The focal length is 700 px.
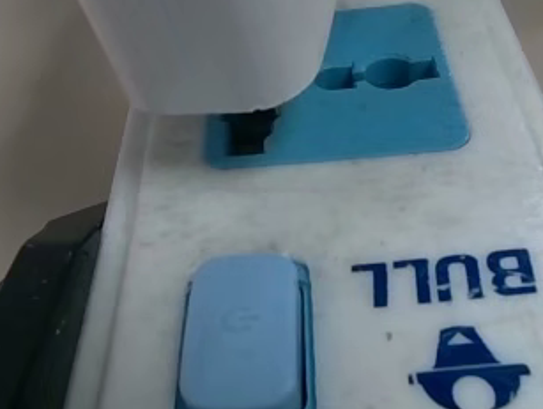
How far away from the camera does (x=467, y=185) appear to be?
0.252 feet

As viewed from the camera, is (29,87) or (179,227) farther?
(29,87)

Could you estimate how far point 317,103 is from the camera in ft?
0.28

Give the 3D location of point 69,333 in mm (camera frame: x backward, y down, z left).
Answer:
(-71, 13, 20)

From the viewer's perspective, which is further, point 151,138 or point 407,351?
point 151,138

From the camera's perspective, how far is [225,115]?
8.5cm

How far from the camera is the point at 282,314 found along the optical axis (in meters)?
0.07

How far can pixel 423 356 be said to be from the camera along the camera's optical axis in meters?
0.06

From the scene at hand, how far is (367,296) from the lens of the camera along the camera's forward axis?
69 millimetres

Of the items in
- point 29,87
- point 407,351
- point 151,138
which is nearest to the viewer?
point 407,351

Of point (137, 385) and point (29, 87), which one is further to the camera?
point (29, 87)

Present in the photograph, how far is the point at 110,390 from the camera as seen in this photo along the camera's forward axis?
0.213 ft

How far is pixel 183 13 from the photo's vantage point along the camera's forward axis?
0.07 m

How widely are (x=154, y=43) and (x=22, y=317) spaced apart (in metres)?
0.03

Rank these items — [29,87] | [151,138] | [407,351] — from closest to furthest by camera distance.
[407,351]
[151,138]
[29,87]

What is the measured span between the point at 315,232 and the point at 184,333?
1.7cm

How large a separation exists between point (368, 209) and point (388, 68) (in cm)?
2.5

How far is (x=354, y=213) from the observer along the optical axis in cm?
7.5

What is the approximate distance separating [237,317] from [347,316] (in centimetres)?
1.1

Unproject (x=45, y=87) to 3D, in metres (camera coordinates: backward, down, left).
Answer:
(-0.152, -0.026, 0.050)

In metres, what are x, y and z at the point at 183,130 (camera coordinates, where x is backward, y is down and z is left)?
(-0.086, -0.009, 0.011)

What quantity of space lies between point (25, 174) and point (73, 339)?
0.236 feet
